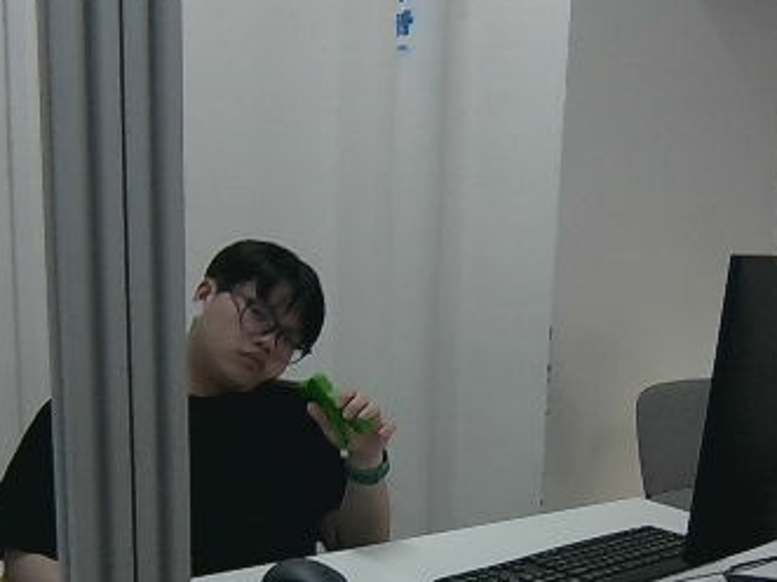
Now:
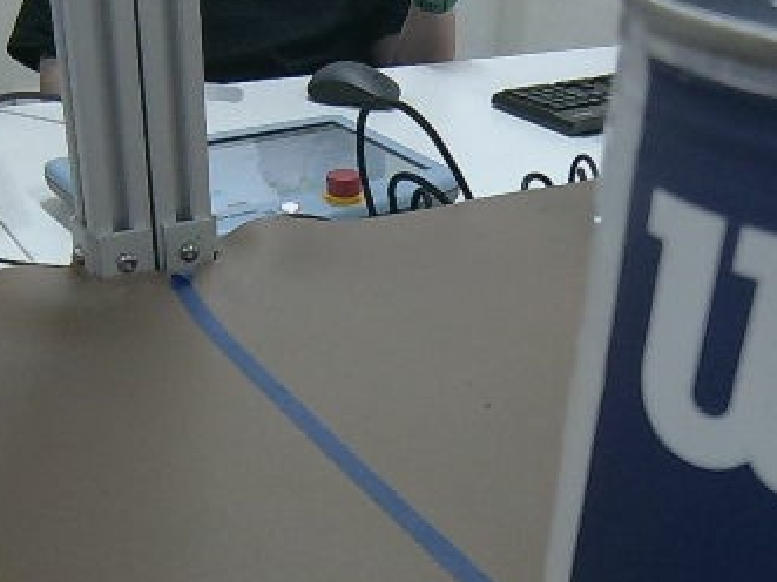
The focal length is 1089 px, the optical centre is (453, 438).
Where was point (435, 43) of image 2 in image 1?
[371, 516]
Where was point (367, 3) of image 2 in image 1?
[308, 493]
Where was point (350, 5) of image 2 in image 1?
[299, 493]
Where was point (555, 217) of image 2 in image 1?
out of view
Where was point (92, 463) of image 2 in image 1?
out of view
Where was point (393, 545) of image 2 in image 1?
out of view
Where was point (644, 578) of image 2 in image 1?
out of view
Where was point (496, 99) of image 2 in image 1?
out of view
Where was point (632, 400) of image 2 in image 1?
out of view
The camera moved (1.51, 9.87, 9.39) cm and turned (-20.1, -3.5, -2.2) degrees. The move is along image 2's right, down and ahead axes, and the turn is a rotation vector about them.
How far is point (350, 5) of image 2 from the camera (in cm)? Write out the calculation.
Match in image 1: (299, 493)
Lens distortion: small
Corrected for the turn = (299, 493) rotated by (20.1, 3.5, 2.2) degrees = (367, 97)
Shift in y = 97 - 5 = 92 px
Pixels from centre = 97 - 438 = -341 px
Depth = (focal length * move down - pixels from centre * move ahead) / shift = (1089 * 9.87 - (-341) * 9.39) / 92 = (10748.43 - (-3201.99)) / 92 = 13950.42 / 92 = 151.6 cm
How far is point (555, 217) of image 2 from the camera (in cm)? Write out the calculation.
Match in image 1: out of view, so can't triangulate
Estimated depth ~ 67.1 cm
